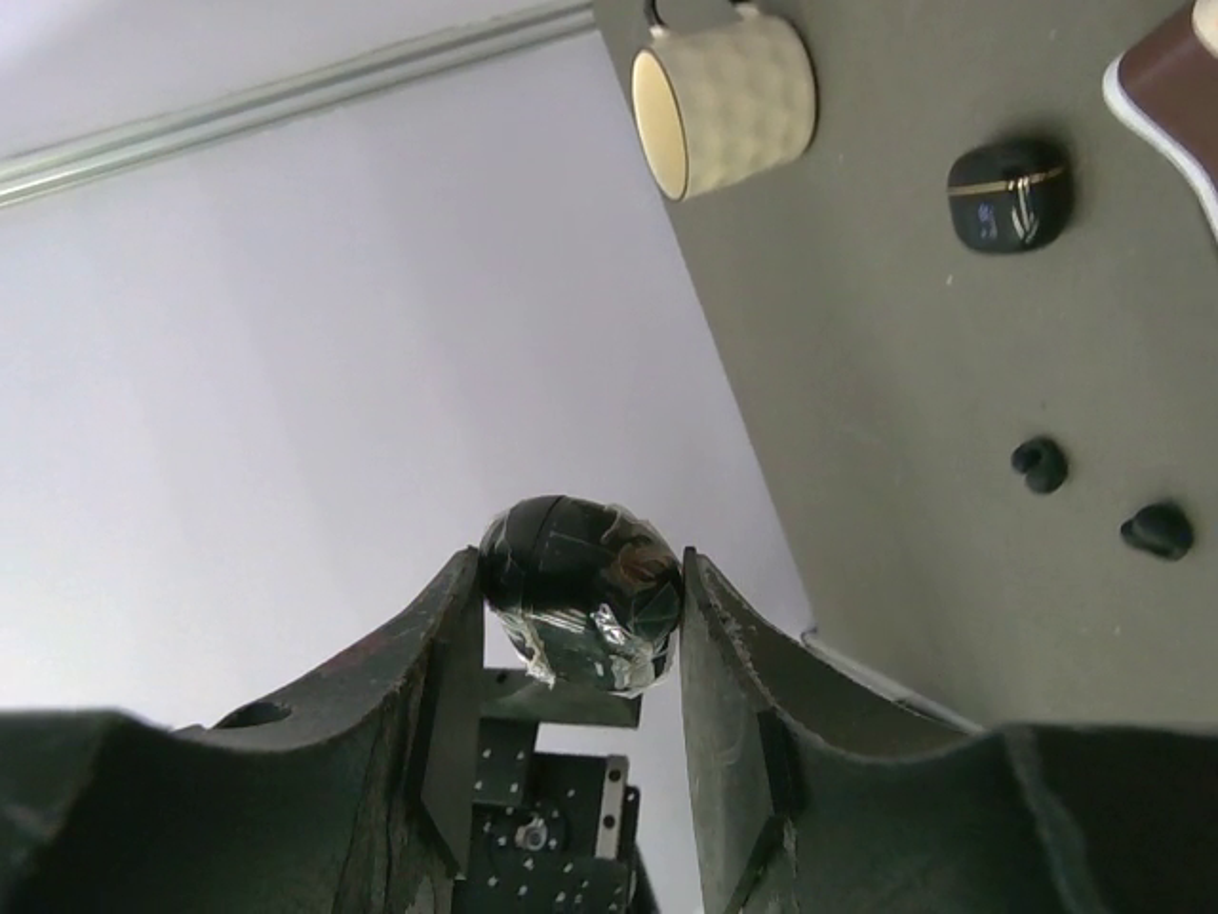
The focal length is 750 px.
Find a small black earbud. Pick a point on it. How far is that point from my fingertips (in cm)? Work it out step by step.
Where the fingertips would meet: pixel (590, 564), depth ~ 14.9 cm
Small black earbud: pixel (1038, 457), depth ~ 35.0 cm
Ahead = object depth - fingertip depth = 35.0 - 14.9 = 20.1 cm
Right of the fingertips ~ 20.7 cm
Down from the fingertips ~ -2.3 cm
Total distance = sqrt(ahead**2 + right**2 + down**2) = sqrt(20.1**2 + 20.7**2 + (-2.3)**2) = 28.9 cm
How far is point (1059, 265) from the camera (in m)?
0.303
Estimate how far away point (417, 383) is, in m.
0.790
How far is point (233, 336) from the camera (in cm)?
76.9
